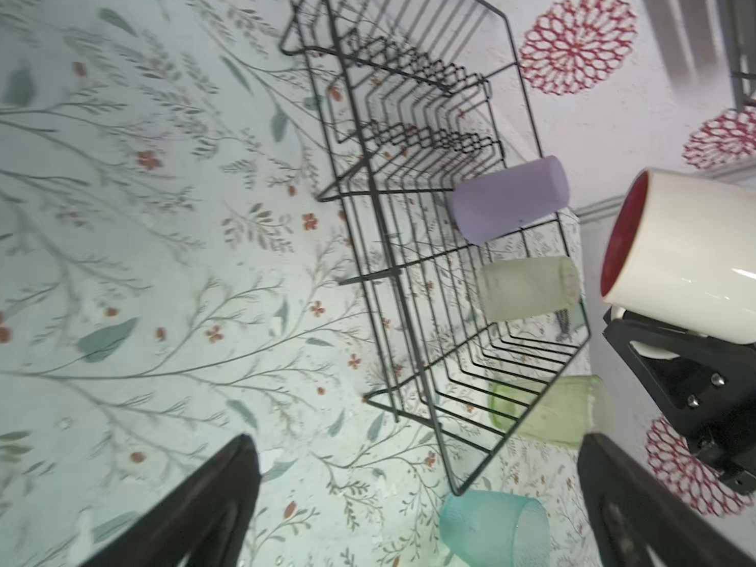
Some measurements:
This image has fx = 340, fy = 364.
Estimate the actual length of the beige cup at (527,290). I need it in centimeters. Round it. I'd guess 13 centimeters.
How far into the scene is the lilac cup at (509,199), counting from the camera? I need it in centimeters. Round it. Approximately 42 centimeters.
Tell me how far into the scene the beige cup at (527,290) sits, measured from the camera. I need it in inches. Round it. I'd estimate 17 inches.
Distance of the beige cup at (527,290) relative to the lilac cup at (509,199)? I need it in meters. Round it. Around 0.11 meters.
